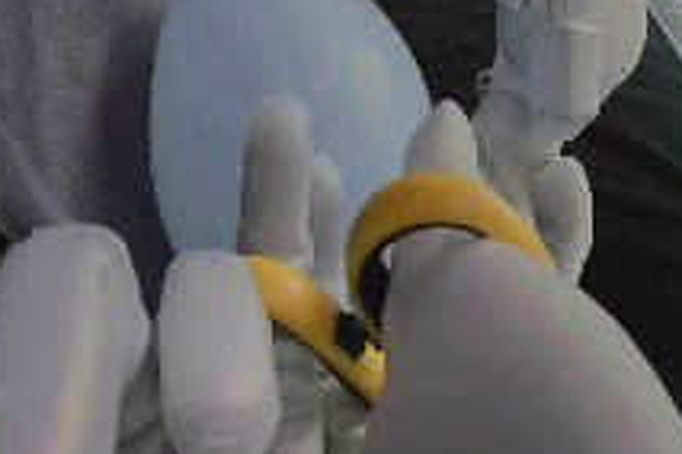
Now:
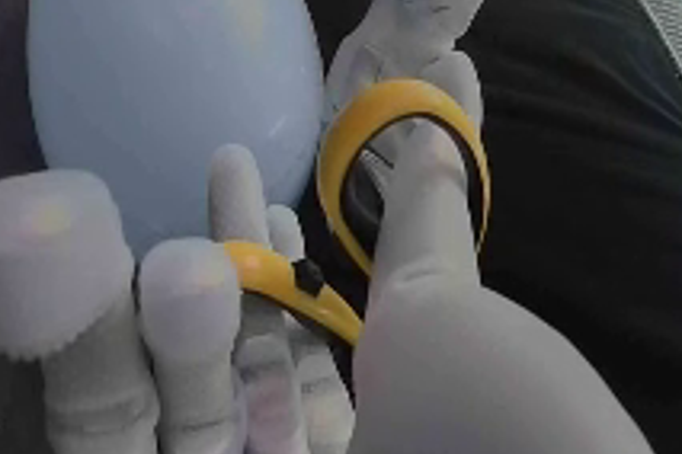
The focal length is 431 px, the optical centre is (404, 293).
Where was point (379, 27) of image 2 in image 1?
[493, 126]
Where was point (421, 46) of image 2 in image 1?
[534, 149]
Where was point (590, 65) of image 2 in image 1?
[651, 150]
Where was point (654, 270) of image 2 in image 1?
out of view
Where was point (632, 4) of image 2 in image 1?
out of view
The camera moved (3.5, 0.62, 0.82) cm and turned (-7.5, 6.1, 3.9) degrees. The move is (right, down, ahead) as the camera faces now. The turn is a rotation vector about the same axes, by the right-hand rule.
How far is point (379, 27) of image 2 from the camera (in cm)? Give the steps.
Same point in image 1: (493, 126)
Lens distortion: too large to triangulate
Depth ≈ 24.5 cm
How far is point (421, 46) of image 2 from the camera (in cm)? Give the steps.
Same point in image 1: (534, 149)
Lens distortion: too large to triangulate
Depth ≈ 23.5 cm
